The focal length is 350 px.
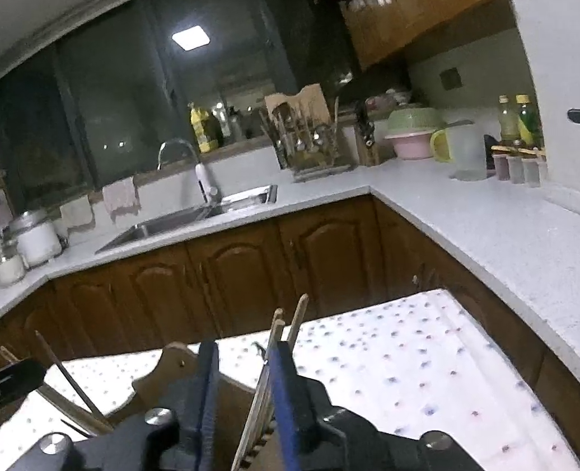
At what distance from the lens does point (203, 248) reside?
125.0cm

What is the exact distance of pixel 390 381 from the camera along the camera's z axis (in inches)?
14.84

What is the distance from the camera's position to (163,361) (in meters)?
0.23

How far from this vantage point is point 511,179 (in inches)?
31.67

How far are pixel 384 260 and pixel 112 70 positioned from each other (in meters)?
1.82

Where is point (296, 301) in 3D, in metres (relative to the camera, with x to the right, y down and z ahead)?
(0.030, 0.256, 1.325)

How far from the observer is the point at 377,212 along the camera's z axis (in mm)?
1208

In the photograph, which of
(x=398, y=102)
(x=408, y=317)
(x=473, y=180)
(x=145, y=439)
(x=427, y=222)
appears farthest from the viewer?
(x=398, y=102)

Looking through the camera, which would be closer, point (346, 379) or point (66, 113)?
point (346, 379)

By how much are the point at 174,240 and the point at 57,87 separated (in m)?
1.50

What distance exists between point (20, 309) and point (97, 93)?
1.36 metres

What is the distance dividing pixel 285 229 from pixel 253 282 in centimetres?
23.7

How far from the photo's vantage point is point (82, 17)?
5.014ft

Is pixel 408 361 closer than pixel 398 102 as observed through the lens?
Yes

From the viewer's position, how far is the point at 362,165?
1619mm

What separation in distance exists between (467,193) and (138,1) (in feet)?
6.54

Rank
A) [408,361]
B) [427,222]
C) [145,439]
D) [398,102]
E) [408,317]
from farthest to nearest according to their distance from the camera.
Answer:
[398,102] > [427,222] > [408,317] > [408,361] > [145,439]

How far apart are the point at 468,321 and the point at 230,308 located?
1.03m

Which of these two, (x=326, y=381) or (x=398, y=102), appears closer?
(x=326, y=381)

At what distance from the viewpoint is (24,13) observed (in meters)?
1.24

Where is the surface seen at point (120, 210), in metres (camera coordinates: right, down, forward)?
(-0.920, -0.152, 1.730)

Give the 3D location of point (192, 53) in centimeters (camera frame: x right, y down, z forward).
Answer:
(-50.8, -104.4, 170.5)

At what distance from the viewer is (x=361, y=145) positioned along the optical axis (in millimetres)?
1553
